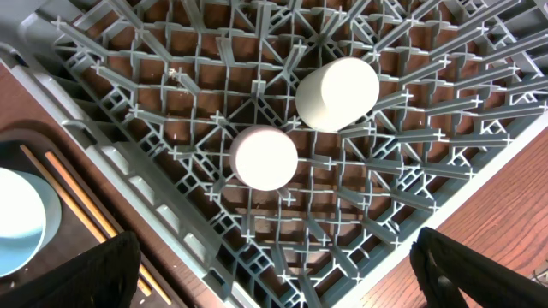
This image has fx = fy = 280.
how much distance between gripper fingers and the white cup at column 337, row 91

197 millimeters.

Across and up/down, how far is the grey rack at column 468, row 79 from where the TCP is pointing?

251 millimeters right, 10 millimeters up.

The grey rack: how far in front of the fingers, along the direction the hand points?

290 millimeters.

